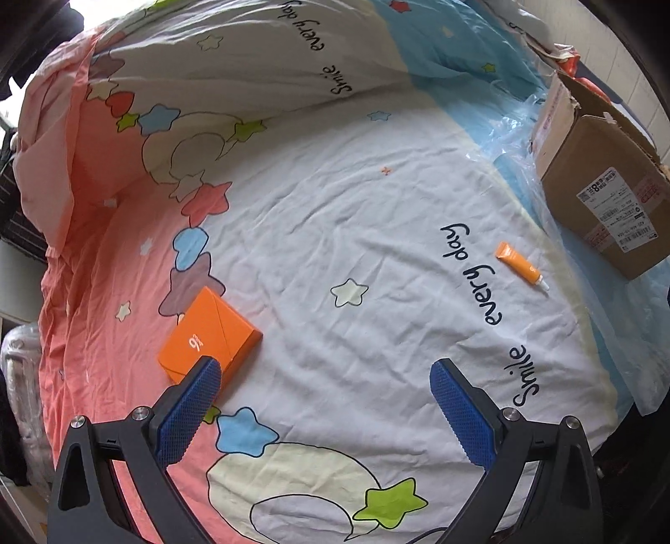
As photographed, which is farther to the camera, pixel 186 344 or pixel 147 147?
pixel 147 147

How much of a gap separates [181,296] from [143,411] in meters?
0.241

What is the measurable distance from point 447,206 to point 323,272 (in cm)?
15.9

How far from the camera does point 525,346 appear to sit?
0.620ft

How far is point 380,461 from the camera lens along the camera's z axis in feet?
0.623

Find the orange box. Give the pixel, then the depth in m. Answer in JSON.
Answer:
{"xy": [210, 335], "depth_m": 0.229}

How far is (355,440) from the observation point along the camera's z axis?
0.199 metres

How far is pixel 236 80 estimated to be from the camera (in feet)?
0.867

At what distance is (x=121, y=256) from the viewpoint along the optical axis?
31.7 centimetres

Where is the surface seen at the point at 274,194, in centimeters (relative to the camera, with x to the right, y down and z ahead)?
(-6.3, -11.3, 29.9)

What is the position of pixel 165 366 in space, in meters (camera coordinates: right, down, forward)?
(-0.168, 0.085, 0.225)

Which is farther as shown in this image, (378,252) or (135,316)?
(135,316)

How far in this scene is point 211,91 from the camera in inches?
10.53

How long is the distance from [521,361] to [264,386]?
247 mm

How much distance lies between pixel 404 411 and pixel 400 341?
6.4 centimetres

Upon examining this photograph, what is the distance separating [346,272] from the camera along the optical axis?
0.824 feet

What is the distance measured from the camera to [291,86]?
0.973ft

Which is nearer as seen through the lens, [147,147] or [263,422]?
[263,422]
